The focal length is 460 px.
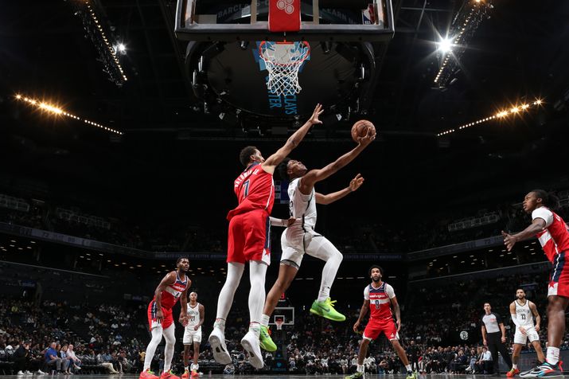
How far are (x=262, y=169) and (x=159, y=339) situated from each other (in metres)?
4.70

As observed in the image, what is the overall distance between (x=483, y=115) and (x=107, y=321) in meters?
24.2

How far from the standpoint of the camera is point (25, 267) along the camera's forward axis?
91.5 ft

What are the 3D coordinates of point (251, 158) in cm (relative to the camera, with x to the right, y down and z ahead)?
(-38, -36, 523)

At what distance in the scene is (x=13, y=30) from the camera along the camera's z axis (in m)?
18.4

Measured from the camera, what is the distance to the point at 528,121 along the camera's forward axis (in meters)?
25.4

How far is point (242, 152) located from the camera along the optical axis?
17.5 ft

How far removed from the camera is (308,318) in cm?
2970

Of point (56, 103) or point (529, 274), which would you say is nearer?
point (56, 103)

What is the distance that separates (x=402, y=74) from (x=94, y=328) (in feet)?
68.2

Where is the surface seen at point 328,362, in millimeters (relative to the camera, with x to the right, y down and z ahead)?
(1978, 7823, 20852)

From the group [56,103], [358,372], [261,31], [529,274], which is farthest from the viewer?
[529,274]

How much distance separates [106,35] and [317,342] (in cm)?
1942

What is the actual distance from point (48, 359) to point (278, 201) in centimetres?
1605

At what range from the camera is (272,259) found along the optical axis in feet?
95.6

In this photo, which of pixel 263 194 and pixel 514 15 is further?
pixel 514 15

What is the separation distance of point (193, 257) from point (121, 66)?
1516 cm

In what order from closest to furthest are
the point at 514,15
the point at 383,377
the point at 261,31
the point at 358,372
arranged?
the point at 261,31, the point at 358,372, the point at 383,377, the point at 514,15

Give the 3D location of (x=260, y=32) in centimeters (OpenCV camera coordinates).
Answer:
(-30, -201, 587)

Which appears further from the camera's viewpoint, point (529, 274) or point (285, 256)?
point (529, 274)

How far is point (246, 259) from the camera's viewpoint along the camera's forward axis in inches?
183

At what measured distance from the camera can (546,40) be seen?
61.2ft

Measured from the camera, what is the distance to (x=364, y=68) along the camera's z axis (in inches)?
429
